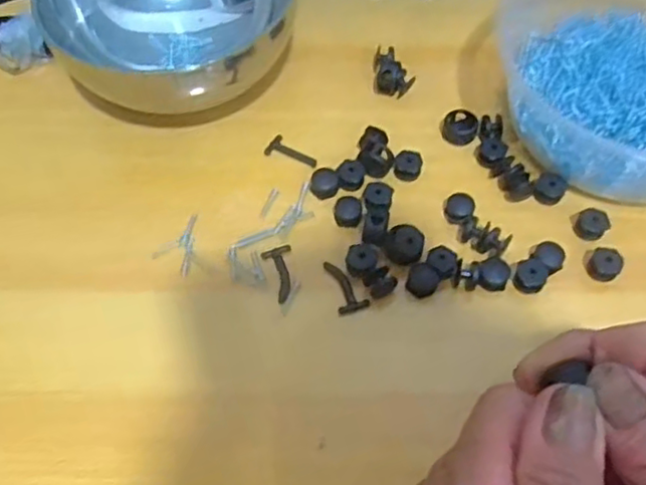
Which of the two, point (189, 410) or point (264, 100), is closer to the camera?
point (189, 410)

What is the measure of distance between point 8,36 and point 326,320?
242 mm

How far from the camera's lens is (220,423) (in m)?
0.260

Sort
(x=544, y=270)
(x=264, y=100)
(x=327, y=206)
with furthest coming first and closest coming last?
1. (x=264, y=100)
2. (x=327, y=206)
3. (x=544, y=270)

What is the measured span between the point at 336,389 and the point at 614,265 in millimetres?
132

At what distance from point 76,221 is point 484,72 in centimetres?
22.2

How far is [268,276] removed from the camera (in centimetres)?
29.3

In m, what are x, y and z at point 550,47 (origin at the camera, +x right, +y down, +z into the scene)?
(0.119, -0.102, 0.341)

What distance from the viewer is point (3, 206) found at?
31.7 cm

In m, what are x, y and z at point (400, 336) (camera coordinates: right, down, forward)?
(0.033, 0.040, 0.276)

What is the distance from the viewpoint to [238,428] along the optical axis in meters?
0.259

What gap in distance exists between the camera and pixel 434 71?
0.359 metres

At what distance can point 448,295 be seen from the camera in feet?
0.960

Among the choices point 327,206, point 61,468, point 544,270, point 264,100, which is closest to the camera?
point 61,468

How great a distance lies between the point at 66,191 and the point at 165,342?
99mm

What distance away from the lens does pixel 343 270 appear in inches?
11.54

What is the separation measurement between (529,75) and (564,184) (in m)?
0.066

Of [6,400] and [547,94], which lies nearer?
[6,400]

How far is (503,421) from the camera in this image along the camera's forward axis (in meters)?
0.184

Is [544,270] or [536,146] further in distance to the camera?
[536,146]

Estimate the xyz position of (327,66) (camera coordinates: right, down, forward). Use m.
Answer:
(0.002, -0.097, 0.362)

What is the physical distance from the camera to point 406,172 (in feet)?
1.034

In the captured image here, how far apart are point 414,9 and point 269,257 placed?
188mm
